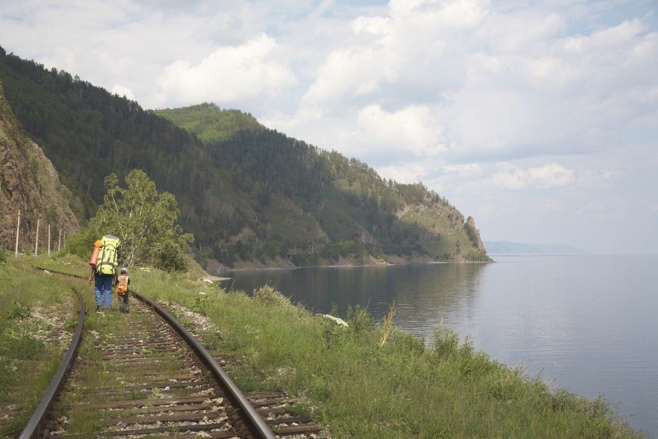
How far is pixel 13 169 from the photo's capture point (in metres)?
79.7

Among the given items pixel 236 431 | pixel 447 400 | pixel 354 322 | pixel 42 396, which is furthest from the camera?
pixel 354 322

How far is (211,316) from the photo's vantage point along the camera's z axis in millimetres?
16469

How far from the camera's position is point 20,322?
45.6 ft

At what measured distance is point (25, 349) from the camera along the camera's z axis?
34.6 ft

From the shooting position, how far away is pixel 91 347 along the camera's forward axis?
11086 mm

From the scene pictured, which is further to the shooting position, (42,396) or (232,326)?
(232,326)

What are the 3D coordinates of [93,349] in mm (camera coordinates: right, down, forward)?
(-4716, 2612, 10875)

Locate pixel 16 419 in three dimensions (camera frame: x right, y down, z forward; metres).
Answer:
(-3.78, 2.42, 6.57)

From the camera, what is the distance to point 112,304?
778 inches

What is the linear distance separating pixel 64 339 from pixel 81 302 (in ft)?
18.1

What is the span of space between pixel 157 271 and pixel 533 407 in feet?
127

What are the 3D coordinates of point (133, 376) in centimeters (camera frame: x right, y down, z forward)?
(-320, 258, 890)

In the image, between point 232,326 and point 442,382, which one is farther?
point 232,326

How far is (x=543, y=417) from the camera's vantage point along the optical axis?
10.1 metres

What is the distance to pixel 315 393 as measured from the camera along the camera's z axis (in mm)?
8125

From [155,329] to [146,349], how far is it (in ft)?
10.9

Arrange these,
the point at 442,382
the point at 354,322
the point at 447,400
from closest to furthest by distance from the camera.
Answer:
the point at 447,400, the point at 442,382, the point at 354,322

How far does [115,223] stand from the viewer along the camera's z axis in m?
57.2

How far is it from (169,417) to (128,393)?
1488 mm

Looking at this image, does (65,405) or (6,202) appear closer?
(65,405)

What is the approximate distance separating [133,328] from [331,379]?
747 cm

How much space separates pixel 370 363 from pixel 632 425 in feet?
74.3
